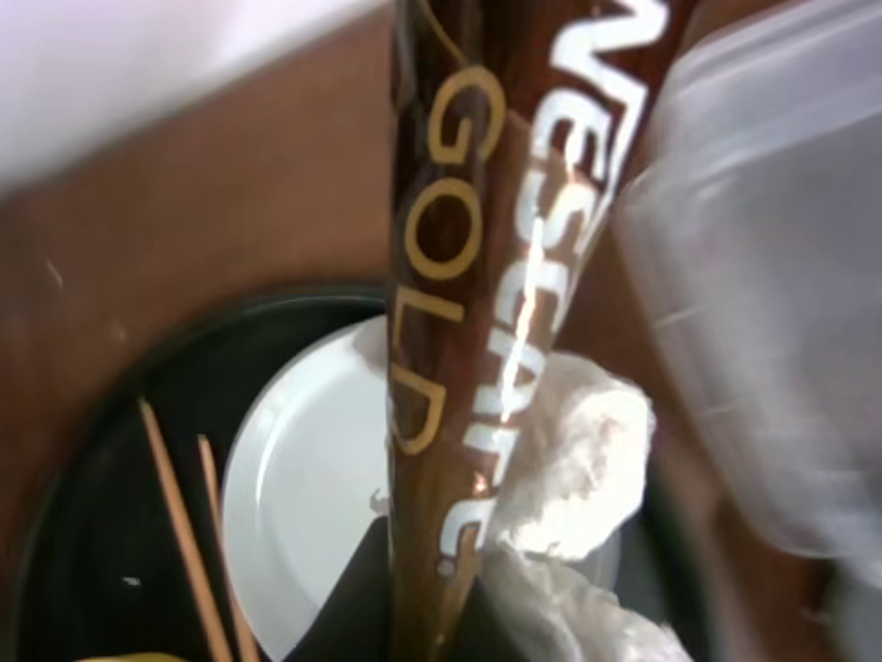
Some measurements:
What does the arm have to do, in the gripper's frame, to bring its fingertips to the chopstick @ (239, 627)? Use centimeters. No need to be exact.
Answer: The hand-frame displacement from the fingertips to the chopstick @ (239, 627) is 9 cm to the left, 20 cm down and 14 cm forward.
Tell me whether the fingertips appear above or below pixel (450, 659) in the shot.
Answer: The fingertips appear above pixel (450, 659) in the shot.
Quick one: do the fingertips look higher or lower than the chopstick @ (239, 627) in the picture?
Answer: In the picture, the fingertips appear higher than the chopstick @ (239, 627).
